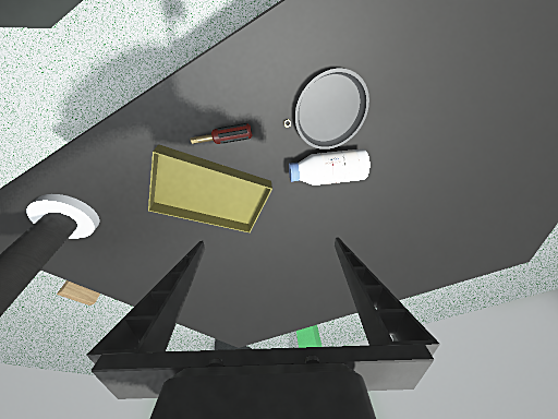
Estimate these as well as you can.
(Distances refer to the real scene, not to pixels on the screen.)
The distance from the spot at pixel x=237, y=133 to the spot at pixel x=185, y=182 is 133 mm.
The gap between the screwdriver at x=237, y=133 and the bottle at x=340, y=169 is 70 mm.
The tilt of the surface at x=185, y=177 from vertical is 90 deg.
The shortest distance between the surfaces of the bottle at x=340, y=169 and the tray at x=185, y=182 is 34 mm.
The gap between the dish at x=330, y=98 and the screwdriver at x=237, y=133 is 64 mm.
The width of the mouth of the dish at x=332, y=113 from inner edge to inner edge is 97 mm.
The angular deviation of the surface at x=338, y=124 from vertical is 90 deg.
